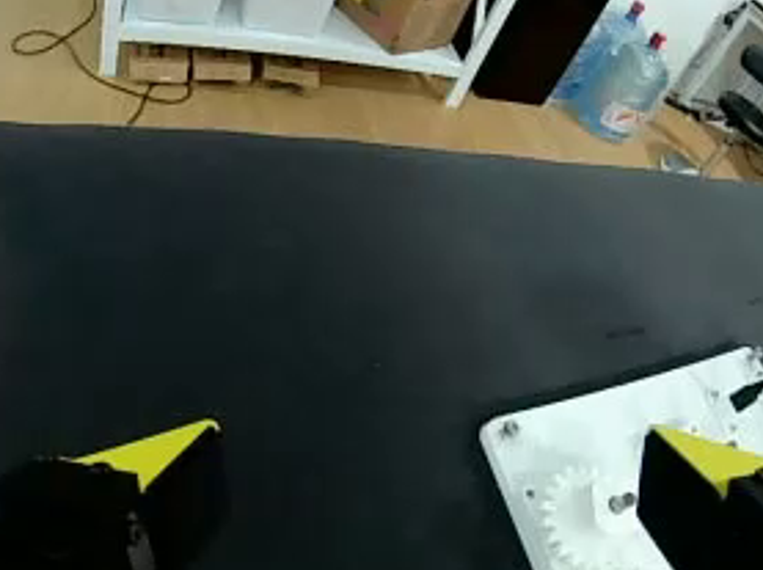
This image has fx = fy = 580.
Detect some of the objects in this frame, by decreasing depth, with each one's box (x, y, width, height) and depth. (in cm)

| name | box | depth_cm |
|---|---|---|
| large water bottle | [551, 0, 94, 105] | 200.1 |
| large water bottle | [576, 33, 93, 107] | 196.0 |
| cardboard box | [262, 55, 58, 33] | 153.5 |
| cardboard box | [193, 47, 60, 36] | 143.7 |
| cardboard box | [127, 44, 63, 39] | 136.6 |

